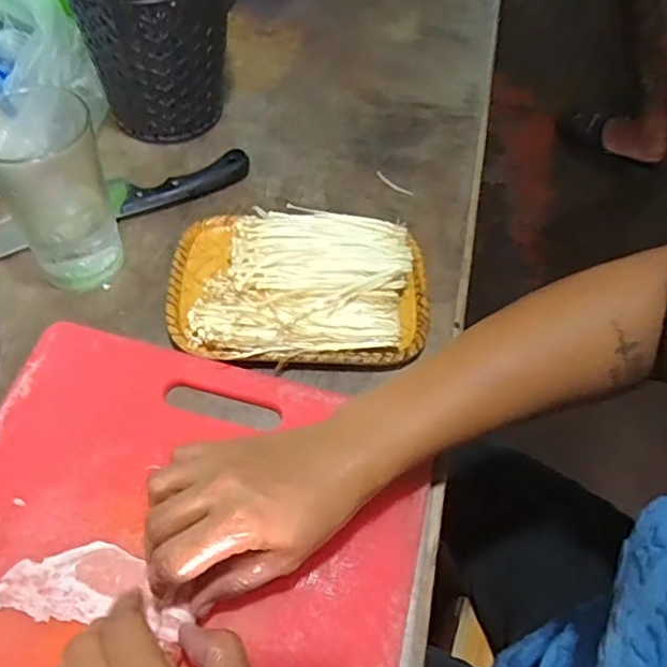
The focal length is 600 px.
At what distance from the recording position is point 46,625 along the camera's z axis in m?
0.300

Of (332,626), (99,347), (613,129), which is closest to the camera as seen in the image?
(332,626)

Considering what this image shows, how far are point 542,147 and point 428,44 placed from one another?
42.73 inches

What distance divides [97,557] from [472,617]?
40.0cm

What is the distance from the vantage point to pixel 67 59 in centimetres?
50.1

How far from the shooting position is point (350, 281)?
0.422 meters

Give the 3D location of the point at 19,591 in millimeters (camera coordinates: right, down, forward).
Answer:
(-171, 140, 308)

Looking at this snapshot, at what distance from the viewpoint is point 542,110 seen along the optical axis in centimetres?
171.0

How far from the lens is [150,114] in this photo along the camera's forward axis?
49.5 centimetres

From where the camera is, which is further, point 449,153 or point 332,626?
point 449,153

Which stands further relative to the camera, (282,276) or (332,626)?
(282,276)

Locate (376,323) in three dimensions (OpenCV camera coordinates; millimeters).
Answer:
(28, -7, 410)

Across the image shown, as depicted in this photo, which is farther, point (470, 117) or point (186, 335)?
point (470, 117)

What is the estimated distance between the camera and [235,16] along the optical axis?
0.632m

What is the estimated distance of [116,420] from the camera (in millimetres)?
369

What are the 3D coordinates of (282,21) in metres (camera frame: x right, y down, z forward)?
(-0.056, -0.330, 0.636)

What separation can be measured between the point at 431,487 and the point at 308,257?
0.176 m

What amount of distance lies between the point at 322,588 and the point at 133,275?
26.9cm

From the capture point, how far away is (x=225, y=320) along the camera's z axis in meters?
0.406

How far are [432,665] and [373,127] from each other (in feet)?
1.570

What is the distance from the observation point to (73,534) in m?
0.328

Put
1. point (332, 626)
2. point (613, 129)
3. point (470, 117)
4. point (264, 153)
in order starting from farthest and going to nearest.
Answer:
point (613, 129), point (470, 117), point (264, 153), point (332, 626)

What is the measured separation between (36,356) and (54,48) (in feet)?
0.896
